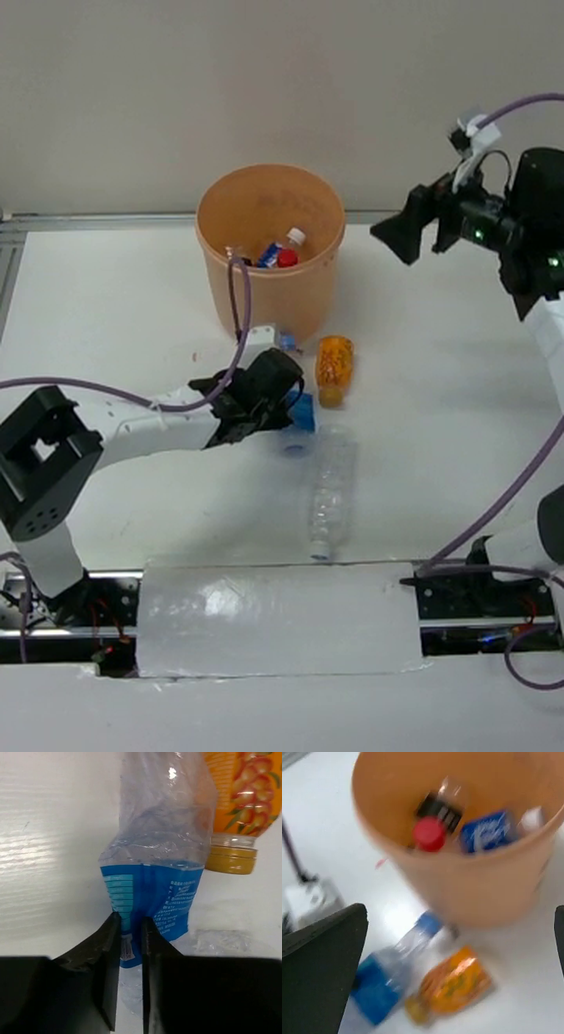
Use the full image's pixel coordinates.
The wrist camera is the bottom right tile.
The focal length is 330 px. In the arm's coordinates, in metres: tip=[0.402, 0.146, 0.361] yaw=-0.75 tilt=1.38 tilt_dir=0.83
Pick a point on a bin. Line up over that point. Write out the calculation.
Bin: pixel (465, 863)
Going straight down, the gripper lands at: (492, 1006)
Gap right in the picture ≈ -0.011 m
Gap up in the picture ≈ 0.088 m
Picture right, in the arm's axes = (cos(yaw), sin(yaw)) = (cos(-0.75), sin(-0.75)) = (0.732, -0.682)
Picture up, in the arm's axes = (-sin(yaw), cos(yaw)) = (0.682, 0.732)
Move = gap right × picture right + gap up × picture up = -0.011 × (0.732, -0.682) + 0.088 × (0.682, 0.732) = (0.052, 0.072) m
New position = tip + move = (0.402, 0.146) + (0.052, 0.072) = (0.454, 0.218) m
Length of the move = √(0.052² + 0.072²) = 0.089 m
Lined up already (within 0.02 m)? 0.089 ≥ 0.02, so no
